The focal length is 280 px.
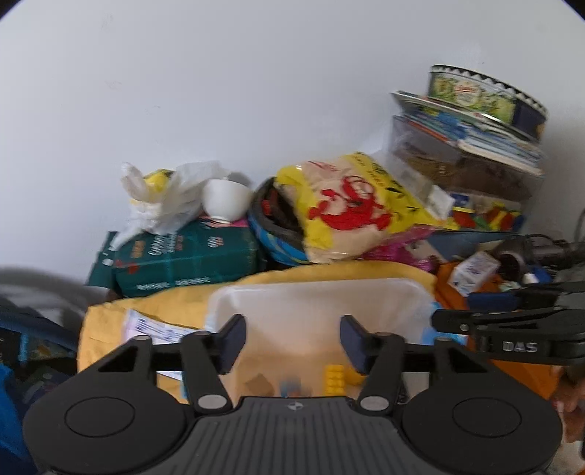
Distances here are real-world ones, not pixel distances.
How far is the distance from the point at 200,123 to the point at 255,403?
0.541 m

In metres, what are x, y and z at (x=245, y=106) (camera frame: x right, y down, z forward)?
(-0.092, -0.264, 0.499)

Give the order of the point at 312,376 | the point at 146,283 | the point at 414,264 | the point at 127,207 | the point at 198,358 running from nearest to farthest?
the point at 198,358 < the point at 312,376 < the point at 146,283 < the point at 414,264 < the point at 127,207

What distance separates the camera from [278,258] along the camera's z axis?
510 mm

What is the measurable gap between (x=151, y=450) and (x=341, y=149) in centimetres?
63.6

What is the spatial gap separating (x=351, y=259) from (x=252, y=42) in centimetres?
44.7

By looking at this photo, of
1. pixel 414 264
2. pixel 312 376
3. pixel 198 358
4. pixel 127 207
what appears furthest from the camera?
pixel 127 207

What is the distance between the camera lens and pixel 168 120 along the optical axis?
47.0cm

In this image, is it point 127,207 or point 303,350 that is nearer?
point 303,350

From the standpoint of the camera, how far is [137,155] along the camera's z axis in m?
0.486

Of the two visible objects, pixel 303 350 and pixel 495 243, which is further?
pixel 495 243

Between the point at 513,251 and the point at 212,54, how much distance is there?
2.271 ft

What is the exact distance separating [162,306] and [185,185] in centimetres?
20.4

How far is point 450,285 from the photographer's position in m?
0.402

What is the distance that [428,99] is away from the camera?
0.431 m

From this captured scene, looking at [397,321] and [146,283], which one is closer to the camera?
[397,321]

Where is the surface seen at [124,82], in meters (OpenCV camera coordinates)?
(-0.321, -0.309, 0.394)

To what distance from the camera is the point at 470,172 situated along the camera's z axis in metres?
0.427

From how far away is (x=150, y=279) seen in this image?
0.423 meters

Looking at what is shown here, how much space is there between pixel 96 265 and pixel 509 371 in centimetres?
75.0

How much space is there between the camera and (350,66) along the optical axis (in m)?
0.496

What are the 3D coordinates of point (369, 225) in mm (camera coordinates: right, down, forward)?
(118, -20, 410)

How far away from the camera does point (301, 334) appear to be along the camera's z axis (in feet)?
1.179
